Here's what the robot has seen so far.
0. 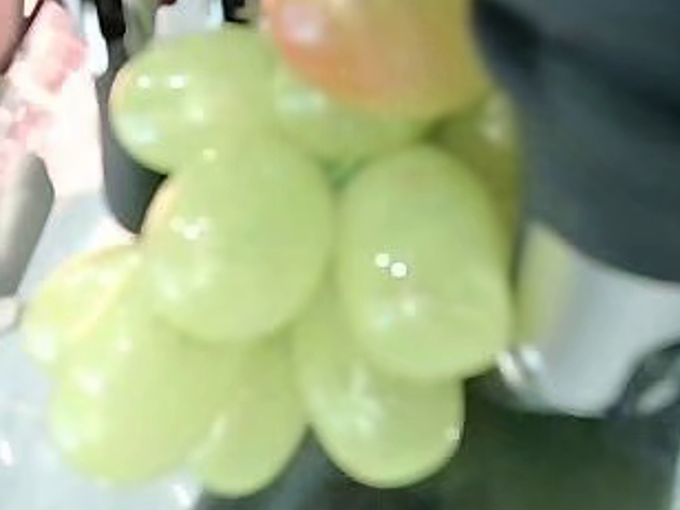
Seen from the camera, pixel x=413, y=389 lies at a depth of 4 in.
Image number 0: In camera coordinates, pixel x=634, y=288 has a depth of 3 in.
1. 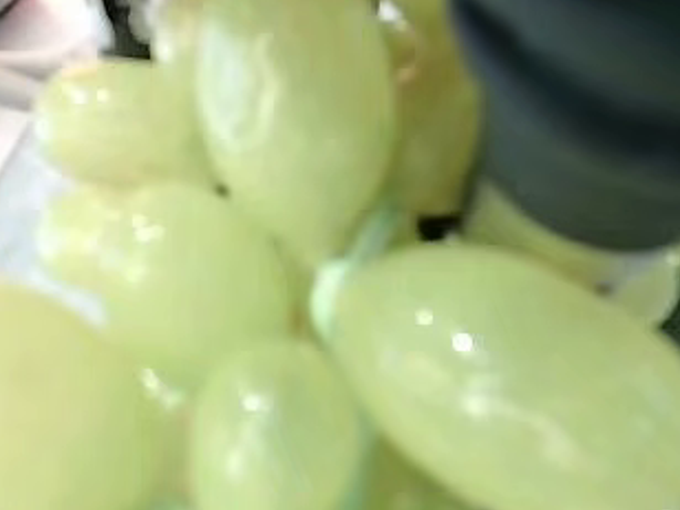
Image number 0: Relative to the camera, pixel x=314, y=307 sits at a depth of 4 in.
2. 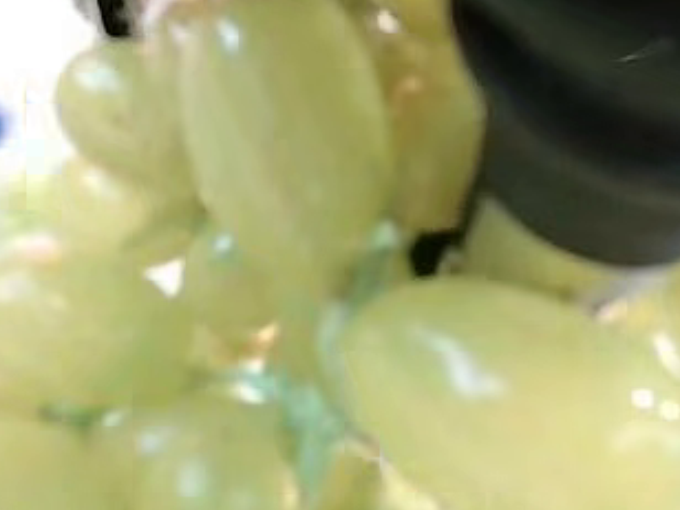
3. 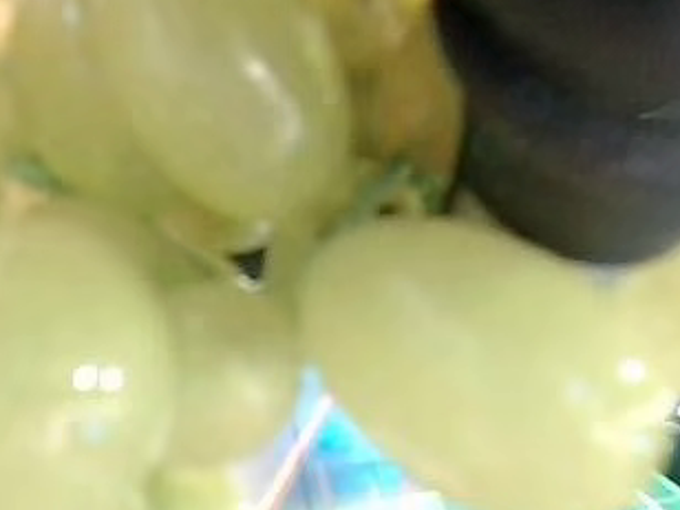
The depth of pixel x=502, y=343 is 3 in.
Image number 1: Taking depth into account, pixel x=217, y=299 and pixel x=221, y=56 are 1 in apart.
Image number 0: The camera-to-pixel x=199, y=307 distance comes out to 4 in.
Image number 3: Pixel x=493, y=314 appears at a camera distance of 3 in.
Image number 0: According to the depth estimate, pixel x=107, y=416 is 4 in from the camera.
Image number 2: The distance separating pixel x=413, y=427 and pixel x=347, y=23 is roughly 2 in.
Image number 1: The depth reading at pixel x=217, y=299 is 3 in.
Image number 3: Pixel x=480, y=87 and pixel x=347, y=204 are 1 in apart.
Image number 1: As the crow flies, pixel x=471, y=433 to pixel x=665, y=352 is 1 in.
